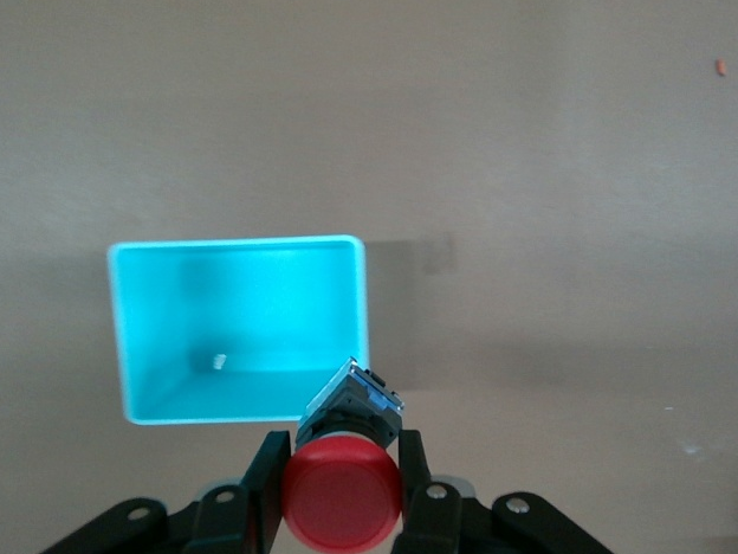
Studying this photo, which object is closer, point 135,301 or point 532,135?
point 135,301

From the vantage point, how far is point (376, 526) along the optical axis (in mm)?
134

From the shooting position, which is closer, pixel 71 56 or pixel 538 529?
pixel 538 529

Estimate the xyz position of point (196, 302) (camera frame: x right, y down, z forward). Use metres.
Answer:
(-0.124, 0.019, 0.331)

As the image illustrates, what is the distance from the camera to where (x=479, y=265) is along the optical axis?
328mm

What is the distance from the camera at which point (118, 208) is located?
0.33 m

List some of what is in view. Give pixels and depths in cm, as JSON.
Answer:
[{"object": "red button", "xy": [341, 495], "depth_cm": 13.3}]

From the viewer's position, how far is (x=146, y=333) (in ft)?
0.94

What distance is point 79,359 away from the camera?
33.9cm

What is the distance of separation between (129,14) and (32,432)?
1.022 feet

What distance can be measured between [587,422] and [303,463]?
0.28 metres

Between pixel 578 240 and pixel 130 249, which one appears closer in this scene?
pixel 130 249

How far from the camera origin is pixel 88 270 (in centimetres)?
33.1

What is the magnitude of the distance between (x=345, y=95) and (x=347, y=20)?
4.9 centimetres

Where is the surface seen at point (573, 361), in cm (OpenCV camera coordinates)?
(15.1, 6.3, 33.5)

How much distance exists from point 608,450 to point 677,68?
278 mm

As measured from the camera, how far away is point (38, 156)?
1.057ft

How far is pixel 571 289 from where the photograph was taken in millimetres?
329
